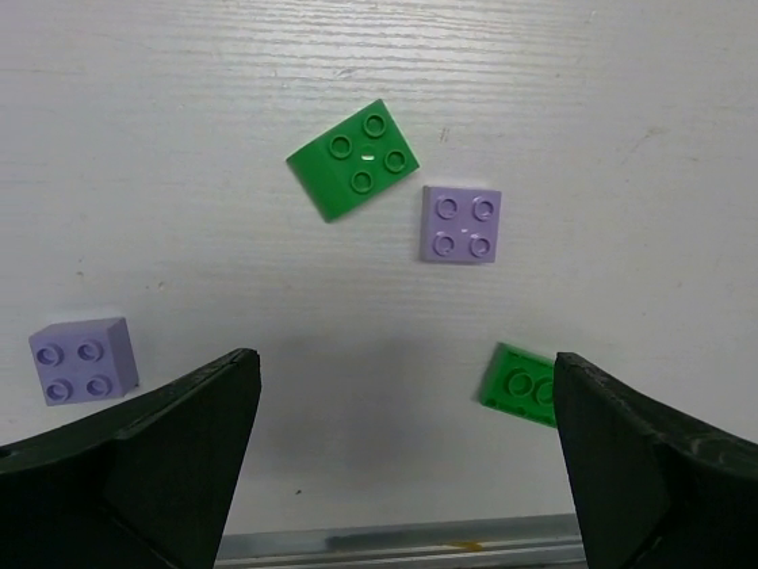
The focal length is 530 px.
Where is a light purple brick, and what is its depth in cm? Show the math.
Position in the image: (85, 362)
Endpoints: (79, 322), (89, 400)
Size in pixels = √((89 − 79)² + (400 − 322)²) = 79 px
True size ≈ 3.4 cm
Depth = focal length × true size ÷ size in pixels = 530 × 3.4 ÷ 79 = 22.8 cm
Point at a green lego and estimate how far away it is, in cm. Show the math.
Position in the image: (362, 156)
Endpoints: (307, 190), (399, 133)
Size in pixels = √((399 − 307)² + (190 − 133)²) = 108 px
True size ≈ 4.6 cm
Depth = focal length × true size ÷ size in pixels = 530 × 4.6 ÷ 108 = 22.6 cm
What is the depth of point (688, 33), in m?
0.241
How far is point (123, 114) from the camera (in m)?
0.216
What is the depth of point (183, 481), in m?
0.104
